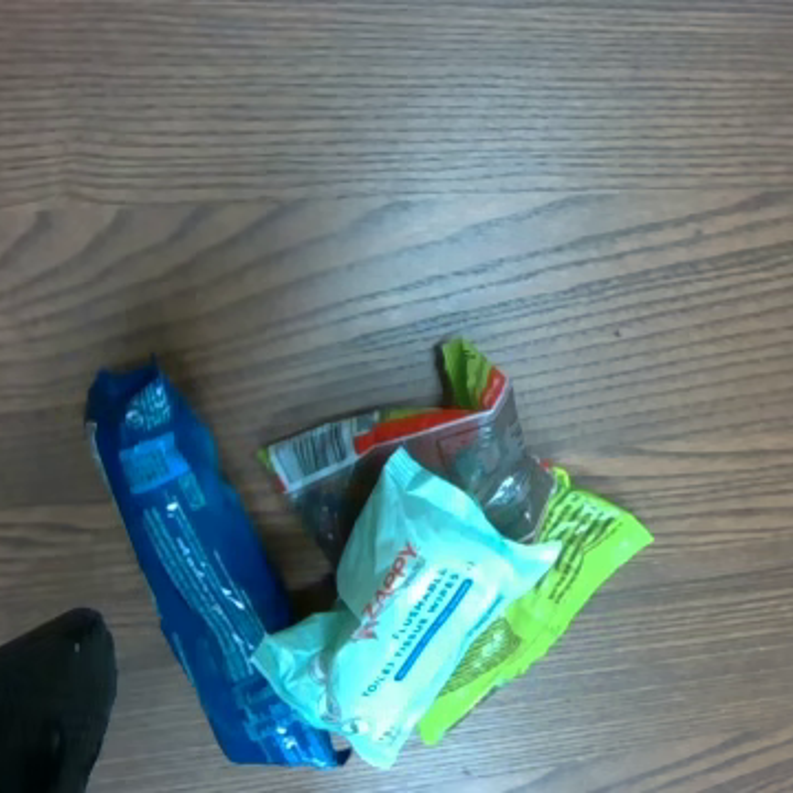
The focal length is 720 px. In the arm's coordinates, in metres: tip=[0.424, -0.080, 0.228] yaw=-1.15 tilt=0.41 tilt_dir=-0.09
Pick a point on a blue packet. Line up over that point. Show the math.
Blue packet: pixel (216, 587)
Spot straight below the gripper: (376, 430)
Gap right in the image ≈ -0.063 m
Gap up in the image ≈ -0.062 m
Image right, in the arm's axes = (cos(yaw), sin(yaw)) = (cos(-1.15), sin(-1.15)) = (0.408, -0.913)
Image up, in the arm's axes = (-sin(yaw), cos(yaw)) = (0.913, 0.408)
Move = gap right × image right + gap up × image up = -0.063 × (0.408, -0.913) + (-0.062) × (0.913, 0.408) = (-0.082, 0.032) m
Target = tip + move = (0.424, -0.080) + (-0.082, 0.032) = (0.342, -0.048) m
Distance to move = √((-0.082)² + 0.032²) = 0.088 m
Already lined up (within 0.02 m)? 0.088 ≥ 0.02, so no
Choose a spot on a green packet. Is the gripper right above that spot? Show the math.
Green packet: pixel (598, 531)
Spot straight below the gripper: (376, 430)
Gap right in the image ≈ 0.103 m
Gap up in the image ≈ -0.053 m
Image right, in the arm's axes = (cos(yaw), sin(yaw)) = (cos(-1.15), sin(-1.15)) = (0.408, -0.913)
Image up, in the arm's axes = (-sin(yaw), cos(yaw)) = (0.913, 0.408)
Move = gap right × image right + gap up × image up = 0.103 × (0.408, -0.913) + (-0.053) × (0.913, 0.408) = (-0.006, -0.116) m
Target = tip + move = (0.424, -0.080) + (-0.006, -0.116) = (0.418, -0.196) m
Distance to move = √((-0.006)² + (-0.116)²) = 0.116 m
Lined up (within 0.02 m)? 0.116 ≥ 0.02, so no
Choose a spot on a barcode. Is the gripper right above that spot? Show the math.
Barcode: pixel (313, 452)
Spot straight below the gripper: (376, 430)
Gap right in the image ≈ -0.025 m
Gap up in the image ≈ -0.011 m
Image right, in the arm's axes = (cos(yaw), sin(yaw)) = (cos(-1.15), sin(-1.15)) = (0.408, -0.913)
Image up, in the arm's axes = (-sin(yaw), cos(yaw)) = (0.913, 0.408)
Move = gap right × image right + gap up × image up = -0.025 × (0.408, -0.913) + (-0.011) × (0.913, 0.408) = (-0.020, 0.018) m
Target = tip + move = (0.424, -0.080) + (-0.020, 0.018) = (0.404, -0.062) m
Distance to move = √((-0.020)² + 0.018²) = 0.027 m
Lined up (within 0.02 m)? 0.027 ≥ 0.02, so no
